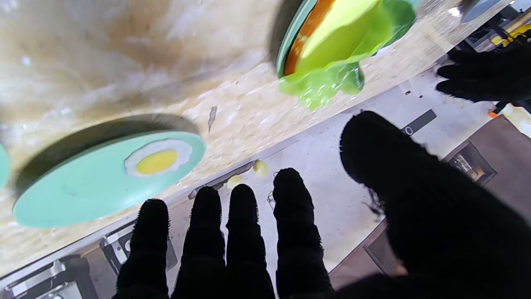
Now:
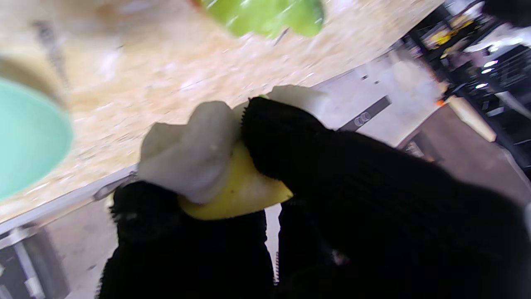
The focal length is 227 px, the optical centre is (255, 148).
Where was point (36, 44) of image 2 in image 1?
[207, 115]
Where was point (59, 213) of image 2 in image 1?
[171, 206]
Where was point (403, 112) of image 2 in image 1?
[450, 124]
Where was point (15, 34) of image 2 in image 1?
[202, 113]
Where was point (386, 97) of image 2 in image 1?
[431, 110]
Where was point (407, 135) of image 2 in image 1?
[454, 147]
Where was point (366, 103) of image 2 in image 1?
[410, 118]
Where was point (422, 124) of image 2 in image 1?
[472, 136]
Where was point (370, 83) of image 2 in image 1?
[414, 97]
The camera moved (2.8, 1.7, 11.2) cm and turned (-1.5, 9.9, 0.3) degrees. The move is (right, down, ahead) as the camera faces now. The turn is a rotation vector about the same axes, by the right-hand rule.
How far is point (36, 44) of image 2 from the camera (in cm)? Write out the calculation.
Match in image 1: (207, 115)
Lens distortion: small
With the camera's turn undone = (207, 115) rotated by (1.5, -9.9, -0.3) degrees = (164, 107)
Parallax in x = 164 − 36 = 128 px
Pixels from centre = 164 − 255 = -91 px
Depth = (focal length × move right − pixels from centre × move ahead) ÷ parallax = (227 × 2.8 − (-91) × 11.2) ÷ 128 = (635.6 − (-1019.2)) ÷ 128 = 1654.8 ÷ 128 = 12.9 cm
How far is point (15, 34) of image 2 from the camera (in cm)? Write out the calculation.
Match in image 1: (202, 113)
Lens distortion: too large to triangulate
Depth ≈ 11.5 cm
